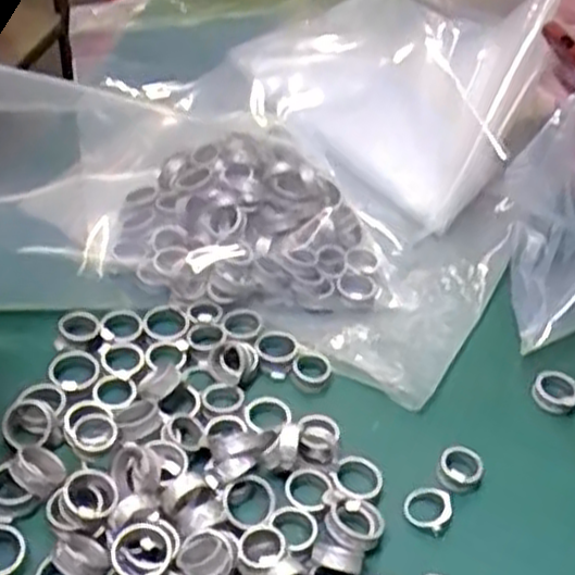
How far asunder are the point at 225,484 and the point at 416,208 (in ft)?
0.914

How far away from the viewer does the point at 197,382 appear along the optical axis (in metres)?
0.485

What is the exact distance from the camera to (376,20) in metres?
0.831

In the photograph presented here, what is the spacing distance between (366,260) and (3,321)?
238 mm

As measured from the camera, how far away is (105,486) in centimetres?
41.3

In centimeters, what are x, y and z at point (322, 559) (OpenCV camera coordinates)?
(1.6, 12.6, 39.4)

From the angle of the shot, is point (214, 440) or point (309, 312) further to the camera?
point (309, 312)

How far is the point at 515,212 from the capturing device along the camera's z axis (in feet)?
1.935

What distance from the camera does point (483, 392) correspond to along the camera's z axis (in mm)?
517

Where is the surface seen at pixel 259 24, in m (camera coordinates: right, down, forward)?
(-0.028, -0.257, 0.818)

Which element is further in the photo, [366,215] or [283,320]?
[366,215]

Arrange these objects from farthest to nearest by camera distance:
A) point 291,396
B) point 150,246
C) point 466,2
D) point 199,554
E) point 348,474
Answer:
point 466,2 → point 150,246 → point 291,396 → point 348,474 → point 199,554

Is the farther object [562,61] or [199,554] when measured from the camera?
[562,61]

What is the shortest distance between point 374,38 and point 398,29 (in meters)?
0.027

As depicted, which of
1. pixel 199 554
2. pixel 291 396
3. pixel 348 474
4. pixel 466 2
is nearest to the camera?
pixel 199 554

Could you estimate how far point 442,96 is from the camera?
0.677 metres

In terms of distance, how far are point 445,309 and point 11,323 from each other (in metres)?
0.271

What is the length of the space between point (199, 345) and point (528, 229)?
24.7 cm

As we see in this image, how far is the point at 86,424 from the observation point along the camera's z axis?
1.418 ft

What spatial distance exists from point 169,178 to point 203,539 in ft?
0.945

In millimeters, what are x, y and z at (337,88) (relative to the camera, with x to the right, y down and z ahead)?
(45, -180, 761)

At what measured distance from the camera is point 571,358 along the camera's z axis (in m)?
0.522

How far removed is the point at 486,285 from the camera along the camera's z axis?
22.24 inches
